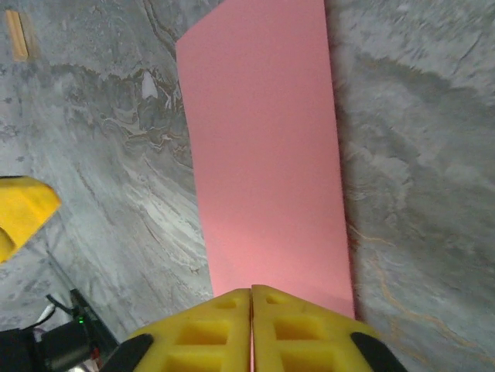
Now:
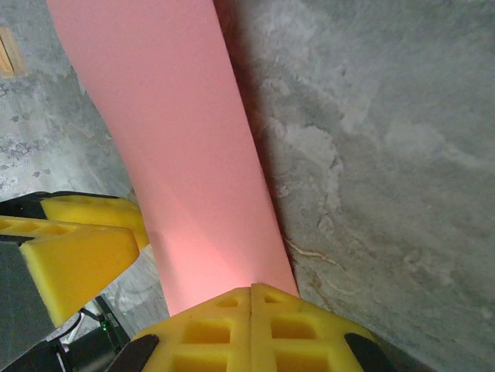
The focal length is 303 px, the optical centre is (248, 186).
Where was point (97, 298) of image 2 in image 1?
[71, 291]
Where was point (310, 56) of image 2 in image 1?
[403, 118]
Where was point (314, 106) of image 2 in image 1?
[399, 146]
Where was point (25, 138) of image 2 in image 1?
[15, 121]
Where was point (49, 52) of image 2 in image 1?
[105, 53]
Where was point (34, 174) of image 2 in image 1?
[18, 159]
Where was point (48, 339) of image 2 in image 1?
[21, 327]
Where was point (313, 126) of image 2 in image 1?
[396, 158]
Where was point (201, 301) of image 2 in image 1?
[247, 281]
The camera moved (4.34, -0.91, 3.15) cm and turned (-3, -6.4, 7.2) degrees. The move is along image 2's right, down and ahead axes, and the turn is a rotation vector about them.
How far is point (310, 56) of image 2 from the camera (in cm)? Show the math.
In image 1: (403, 118)
Lens distortion: small
With the camera's turn undone = (403, 118) rotated by (3, 6.4, -7.2) degrees = (439, 73)
Shift in x = 439 - 310 = 129 px
Pixels from centre = 439 - 248 = 191 px
Depth = (focal length * move right - pixels from centre * move ahead) / shift = (303 * 4.34 - 191 * 3.15) / 129 = (1315.02 - 601.65) / 129 = 713.37 / 129 = 5.5 cm
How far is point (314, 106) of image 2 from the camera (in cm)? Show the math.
In image 1: (399, 146)
Lens distortion: small
With the camera's turn undone = (399, 146) rotated by (3, 6.4, -7.2) degrees = (438, 104)
Shift in x = 438 - 314 = 124 px
Pixels from centre = 438 - 248 = 190 px
Depth = (focal length * move right - pixels from centre * move ahead) / shift = (303 * 4.34 - 190 * 3.15) / 124 = (1315.02 - 598.5) / 124 = 716.52 / 124 = 5.8 cm
